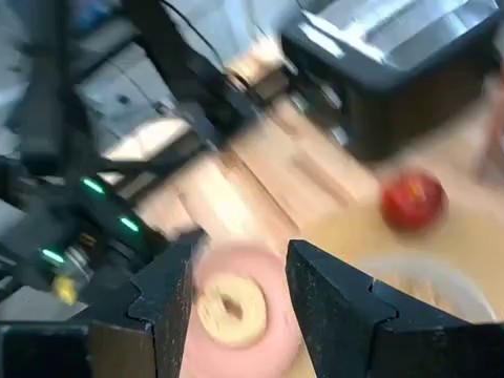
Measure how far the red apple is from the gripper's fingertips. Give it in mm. 375
